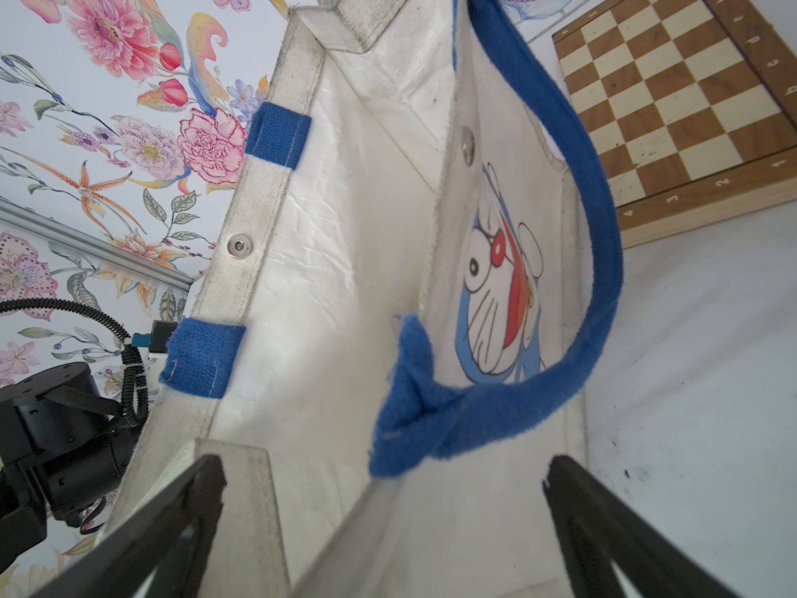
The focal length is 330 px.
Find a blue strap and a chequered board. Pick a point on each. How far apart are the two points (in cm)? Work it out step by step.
Blue strap: at (279, 127), depth ~ 22.9 cm
Chequered board: at (681, 115), depth ~ 24.7 cm
Offset across the image ~ 29.3 cm
Depth offset = 24.7 - 22.9 = 1.8 cm
Straight-line distance = sqrt(offset across the image**2 + depth offset**2) = sqrt(29.3**2 + 1.8**2) = 29.4 cm
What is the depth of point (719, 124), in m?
0.23
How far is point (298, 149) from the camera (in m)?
0.23
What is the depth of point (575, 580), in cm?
8.4
